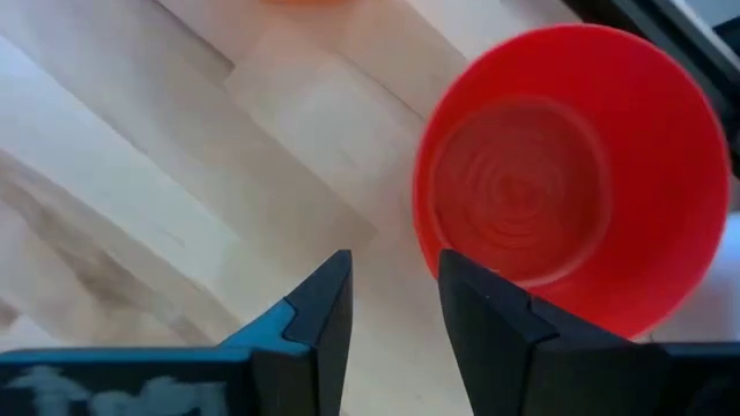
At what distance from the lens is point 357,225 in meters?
0.18

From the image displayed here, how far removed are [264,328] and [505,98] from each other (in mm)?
153

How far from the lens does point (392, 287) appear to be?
0.586ft

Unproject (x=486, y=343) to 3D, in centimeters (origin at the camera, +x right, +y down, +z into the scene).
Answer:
(2.4, 2.8, 7.7)

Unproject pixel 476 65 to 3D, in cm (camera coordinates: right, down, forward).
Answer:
(3.8, -5.0, 13.3)

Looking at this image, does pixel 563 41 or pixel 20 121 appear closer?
pixel 563 41

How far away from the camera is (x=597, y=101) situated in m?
0.16

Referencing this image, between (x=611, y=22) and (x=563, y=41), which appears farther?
(x=611, y=22)

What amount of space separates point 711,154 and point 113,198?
0.798 ft

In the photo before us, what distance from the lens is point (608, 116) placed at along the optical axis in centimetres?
16.2

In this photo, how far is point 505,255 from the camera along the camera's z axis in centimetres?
18.1

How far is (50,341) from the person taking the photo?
168 millimetres

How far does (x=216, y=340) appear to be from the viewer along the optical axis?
0.569 feet

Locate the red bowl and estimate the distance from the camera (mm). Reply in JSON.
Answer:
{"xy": [572, 173], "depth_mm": 179}

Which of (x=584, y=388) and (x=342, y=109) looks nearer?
(x=584, y=388)

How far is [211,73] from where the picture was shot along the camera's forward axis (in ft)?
0.56

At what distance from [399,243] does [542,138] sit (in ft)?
0.28

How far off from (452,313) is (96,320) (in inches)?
6.47
